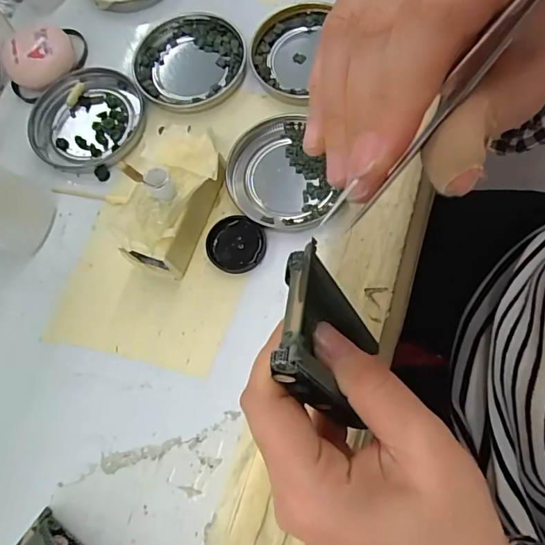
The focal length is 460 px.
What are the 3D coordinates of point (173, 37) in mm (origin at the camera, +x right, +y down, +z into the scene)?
(-72, -172, 350)

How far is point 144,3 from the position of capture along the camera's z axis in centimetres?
36.1

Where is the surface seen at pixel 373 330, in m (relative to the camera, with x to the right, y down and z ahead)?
(0.058, 0.033, 0.260)

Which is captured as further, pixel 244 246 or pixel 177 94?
pixel 177 94

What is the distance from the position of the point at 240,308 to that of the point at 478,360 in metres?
0.183

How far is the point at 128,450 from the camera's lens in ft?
0.849

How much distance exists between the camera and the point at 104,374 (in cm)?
27.4

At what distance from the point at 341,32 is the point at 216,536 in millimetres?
234

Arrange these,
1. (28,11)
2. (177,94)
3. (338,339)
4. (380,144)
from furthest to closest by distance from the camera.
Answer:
(28,11)
(177,94)
(338,339)
(380,144)

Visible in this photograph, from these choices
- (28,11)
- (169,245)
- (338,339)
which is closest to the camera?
(338,339)

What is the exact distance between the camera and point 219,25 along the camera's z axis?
0.342m

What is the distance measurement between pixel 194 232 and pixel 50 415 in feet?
0.445

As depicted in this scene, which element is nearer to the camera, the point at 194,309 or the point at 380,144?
the point at 380,144

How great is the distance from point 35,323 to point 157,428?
4.04 inches

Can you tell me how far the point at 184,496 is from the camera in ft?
0.807

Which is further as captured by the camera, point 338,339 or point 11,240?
point 11,240

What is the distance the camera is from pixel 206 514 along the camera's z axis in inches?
9.52

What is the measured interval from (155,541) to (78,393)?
0.305ft

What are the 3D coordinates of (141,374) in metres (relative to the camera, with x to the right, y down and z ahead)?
(-0.076, 0.059, 0.272)

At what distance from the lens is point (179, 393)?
0.872 feet

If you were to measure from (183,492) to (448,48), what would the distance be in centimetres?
23.6

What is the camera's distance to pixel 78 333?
28.2 centimetres

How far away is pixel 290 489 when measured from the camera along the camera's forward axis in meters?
0.156
